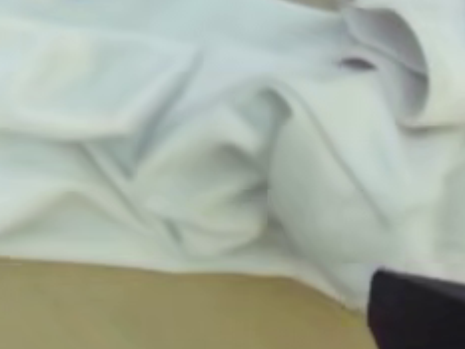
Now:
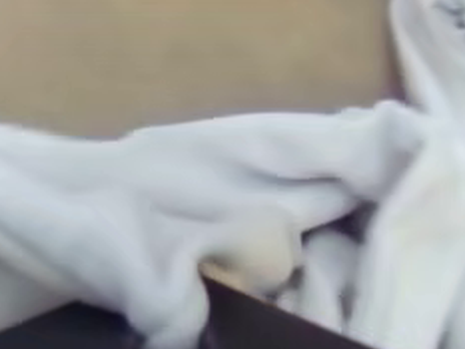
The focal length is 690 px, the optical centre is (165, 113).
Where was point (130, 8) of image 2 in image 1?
out of view
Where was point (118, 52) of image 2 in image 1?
out of view
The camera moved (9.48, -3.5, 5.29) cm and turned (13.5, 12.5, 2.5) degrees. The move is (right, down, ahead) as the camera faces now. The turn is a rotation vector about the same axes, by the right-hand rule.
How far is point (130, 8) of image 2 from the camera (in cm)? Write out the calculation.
Match in image 1: out of view, so can't triangulate
Depth: about 34.8 cm
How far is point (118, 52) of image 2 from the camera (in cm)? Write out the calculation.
Match in image 1: out of view, so can't triangulate
Depth: about 33.3 cm
